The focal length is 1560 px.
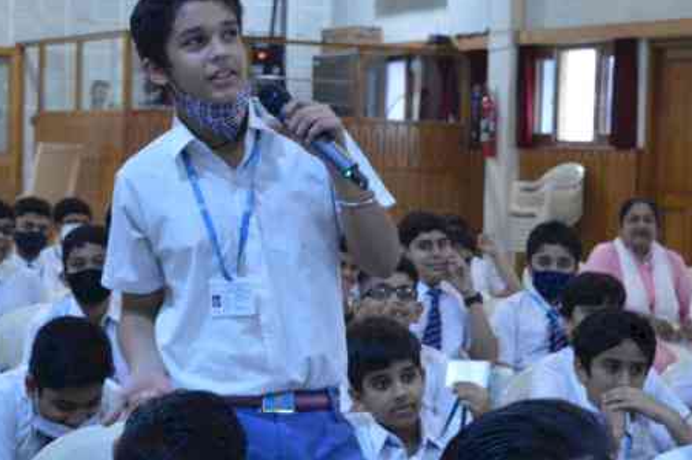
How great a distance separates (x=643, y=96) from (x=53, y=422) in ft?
33.0

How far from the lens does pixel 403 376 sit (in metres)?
3.96

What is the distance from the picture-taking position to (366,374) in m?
3.95

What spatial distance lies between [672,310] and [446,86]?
719 centimetres

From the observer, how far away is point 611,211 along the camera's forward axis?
13.2 m

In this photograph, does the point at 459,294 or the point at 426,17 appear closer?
the point at 459,294

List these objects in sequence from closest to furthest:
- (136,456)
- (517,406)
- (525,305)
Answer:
(517,406), (136,456), (525,305)

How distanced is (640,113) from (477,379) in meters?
8.87

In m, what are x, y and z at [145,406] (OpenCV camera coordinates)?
(-0.30, 0.26, 2.31)

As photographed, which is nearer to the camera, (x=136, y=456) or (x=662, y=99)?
(x=136, y=456)

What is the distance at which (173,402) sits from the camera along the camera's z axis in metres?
2.29

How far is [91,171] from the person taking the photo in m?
14.3

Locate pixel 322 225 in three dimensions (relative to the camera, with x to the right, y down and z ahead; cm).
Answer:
(-4, -1, 258)

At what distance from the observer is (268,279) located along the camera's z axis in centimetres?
251

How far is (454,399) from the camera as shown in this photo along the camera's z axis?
437 cm

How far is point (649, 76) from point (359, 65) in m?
2.51

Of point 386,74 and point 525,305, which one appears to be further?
point 386,74

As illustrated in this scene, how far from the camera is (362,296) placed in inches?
220

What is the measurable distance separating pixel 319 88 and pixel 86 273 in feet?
29.6

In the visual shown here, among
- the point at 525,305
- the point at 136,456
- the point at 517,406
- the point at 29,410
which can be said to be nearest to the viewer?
the point at 517,406

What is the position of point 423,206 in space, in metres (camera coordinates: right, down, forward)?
(0.71, -0.21, 14.32)

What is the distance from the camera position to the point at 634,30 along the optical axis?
1299 centimetres

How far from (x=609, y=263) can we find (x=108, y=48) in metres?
7.52
